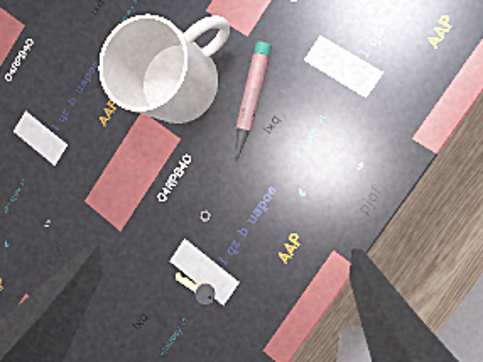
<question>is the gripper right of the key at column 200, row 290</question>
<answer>yes</answer>
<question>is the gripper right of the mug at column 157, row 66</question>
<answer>yes</answer>
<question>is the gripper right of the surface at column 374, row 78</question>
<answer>no</answer>
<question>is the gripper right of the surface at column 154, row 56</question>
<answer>yes</answer>
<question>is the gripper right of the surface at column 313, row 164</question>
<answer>no</answer>
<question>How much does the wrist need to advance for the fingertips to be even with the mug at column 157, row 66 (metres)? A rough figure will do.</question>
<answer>0.31 metres</answer>
